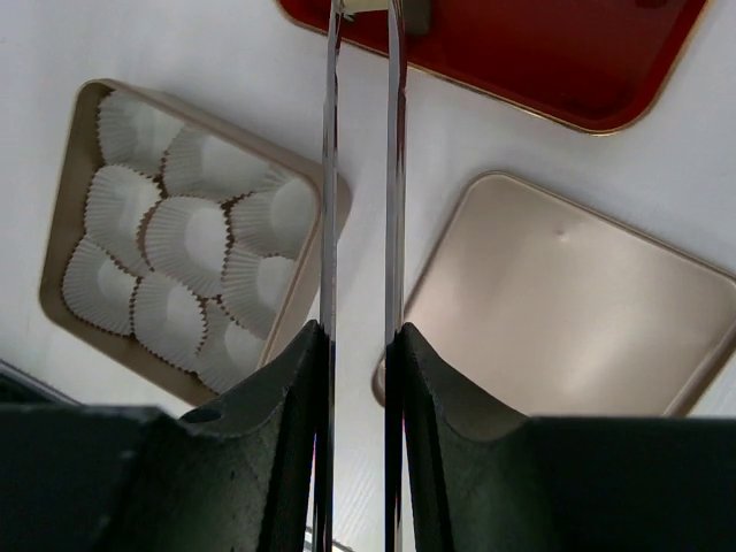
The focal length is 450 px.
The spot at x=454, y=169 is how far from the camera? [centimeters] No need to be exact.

29 centimeters

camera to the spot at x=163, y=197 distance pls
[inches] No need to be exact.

12 inches

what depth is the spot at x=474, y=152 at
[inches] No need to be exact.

11 inches

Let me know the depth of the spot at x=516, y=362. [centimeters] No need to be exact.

30 centimeters

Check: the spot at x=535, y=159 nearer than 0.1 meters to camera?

No

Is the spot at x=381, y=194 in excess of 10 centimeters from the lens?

Yes

